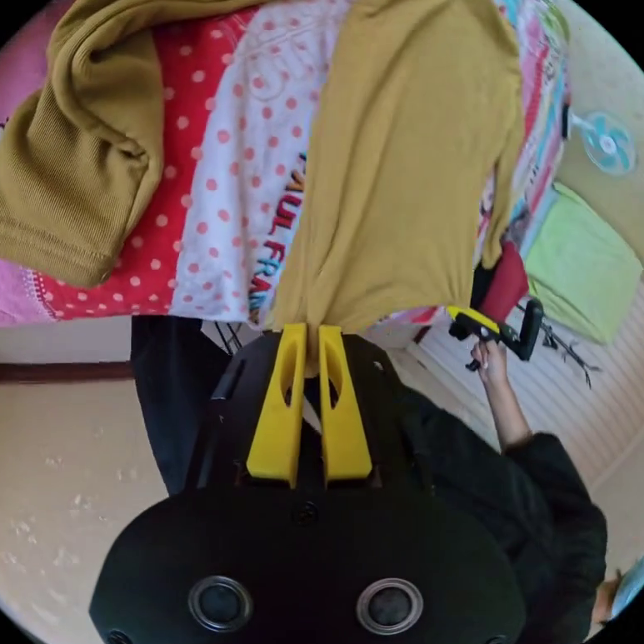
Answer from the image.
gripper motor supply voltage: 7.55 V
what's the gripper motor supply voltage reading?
7.55 V
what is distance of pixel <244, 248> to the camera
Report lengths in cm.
19.2cm
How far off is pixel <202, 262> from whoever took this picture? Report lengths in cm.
18.0cm
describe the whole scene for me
A gripper with yellow jaws is at the edge of a bed, up against a mustard long-sleeved garment spread over colourful bedding. A person in dark clothes stands by the bed, with a hand on another black and yellow tool at the right. A small fan and a light green cloth item are off to the right too.
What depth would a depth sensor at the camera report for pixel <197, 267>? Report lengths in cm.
18.2cm
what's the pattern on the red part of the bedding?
It has pale polka dots.
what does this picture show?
A wide-angle view of a yellow-jawed gripper at a mustard garment laid out on a bed, with someone in dark clothing beside it.
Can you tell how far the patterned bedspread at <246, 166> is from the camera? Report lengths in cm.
15.0cm
